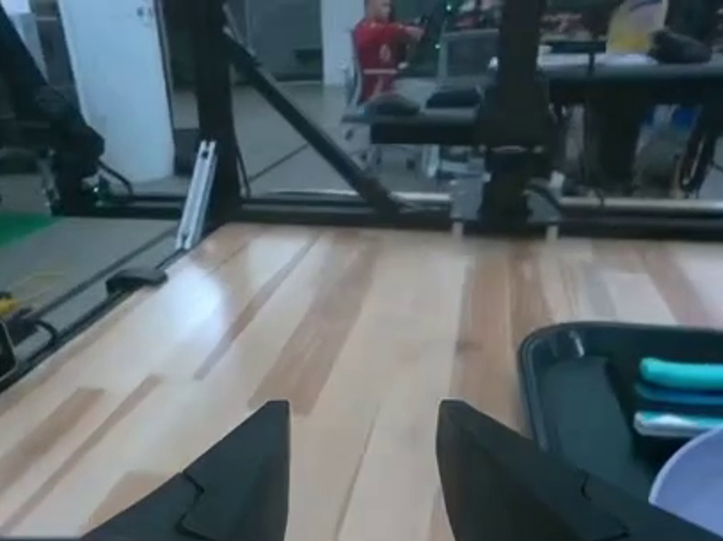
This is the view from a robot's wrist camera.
<question>Quick check: fingertips to the teal-handled utensil at pixel column 668, row 373, along the approach axis, how far? I need it in cm. Number only.</question>
<answer>24.9</answer>
<question>How far must I translate sideways so my jaws align with the teal-handled utensil at pixel column 668, row 373? I need it in cm. Number only. Positive means left.</question>
<answer>-22.8</answer>
